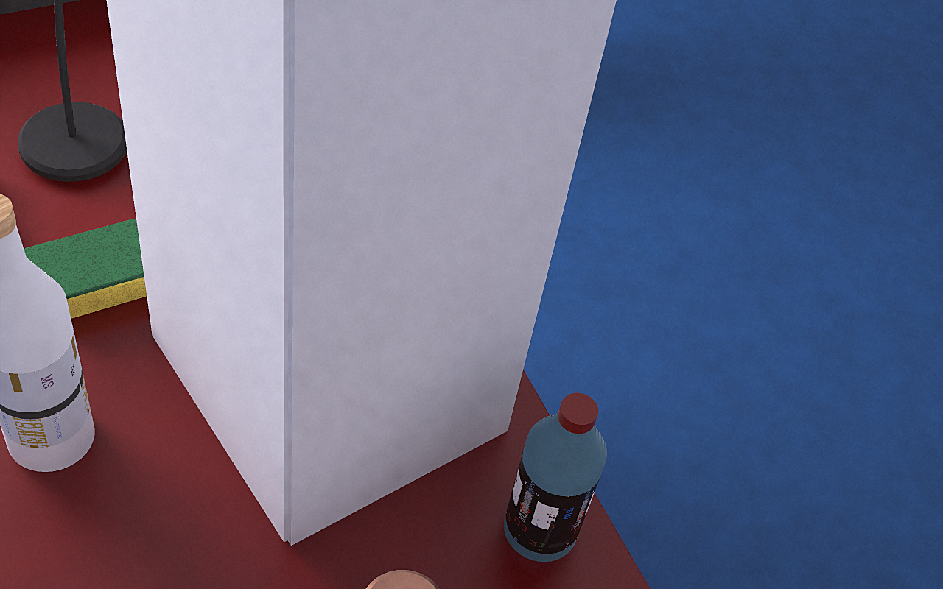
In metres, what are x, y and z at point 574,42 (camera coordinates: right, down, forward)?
(0.066, -0.162, 0.802)

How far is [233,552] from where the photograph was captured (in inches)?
42.36

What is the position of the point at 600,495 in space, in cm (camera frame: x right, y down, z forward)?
(22.3, 35.0, 217.0)

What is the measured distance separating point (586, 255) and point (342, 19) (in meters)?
1.881

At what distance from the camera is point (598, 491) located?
2175 mm

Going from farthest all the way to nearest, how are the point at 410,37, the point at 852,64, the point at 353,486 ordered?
the point at 852,64
the point at 353,486
the point at 410,37

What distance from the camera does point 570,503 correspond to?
3.365ft

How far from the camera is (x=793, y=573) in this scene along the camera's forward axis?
211.8 cm

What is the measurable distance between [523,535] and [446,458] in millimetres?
111

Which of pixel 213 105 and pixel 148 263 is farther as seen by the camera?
pixel 148 263

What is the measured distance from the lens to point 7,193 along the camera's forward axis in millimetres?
1301

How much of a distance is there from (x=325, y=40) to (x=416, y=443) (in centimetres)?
49.9

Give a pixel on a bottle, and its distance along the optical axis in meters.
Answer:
(555, 481), 1.001 meters

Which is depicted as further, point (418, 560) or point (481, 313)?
point (418, 560)

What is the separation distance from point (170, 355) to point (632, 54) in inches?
78.01

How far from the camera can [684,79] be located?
9.518 ft

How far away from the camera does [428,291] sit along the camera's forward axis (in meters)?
0.916

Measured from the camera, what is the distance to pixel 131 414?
115.1 centimetres
